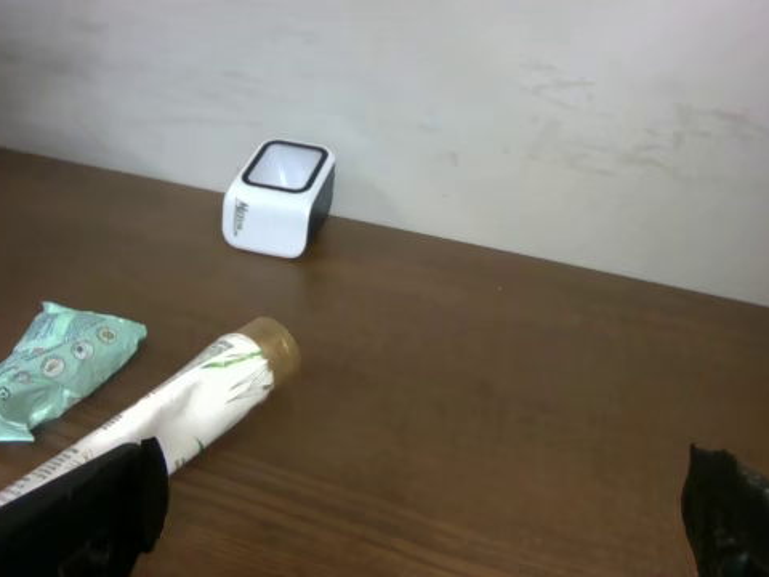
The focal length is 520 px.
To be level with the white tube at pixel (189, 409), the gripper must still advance 15.6cm.
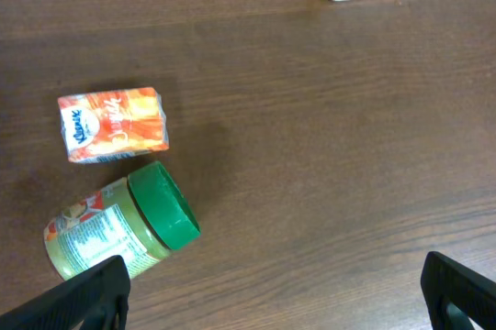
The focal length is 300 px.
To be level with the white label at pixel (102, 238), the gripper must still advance 7.5cm.
